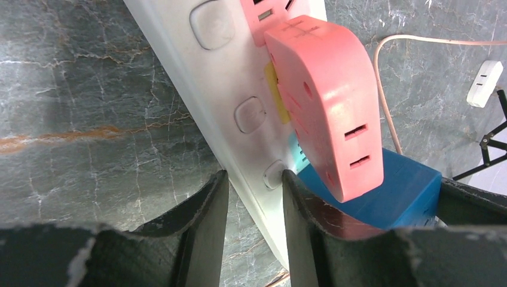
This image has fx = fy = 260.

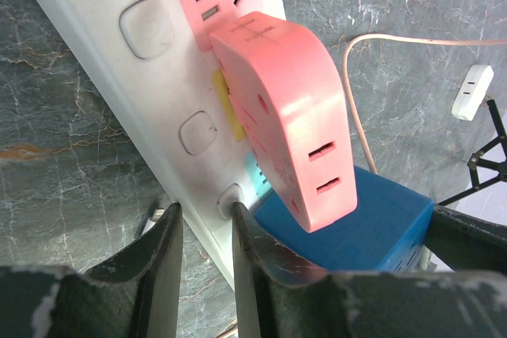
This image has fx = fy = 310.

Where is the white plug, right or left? Right
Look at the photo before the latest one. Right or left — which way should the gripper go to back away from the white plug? Left
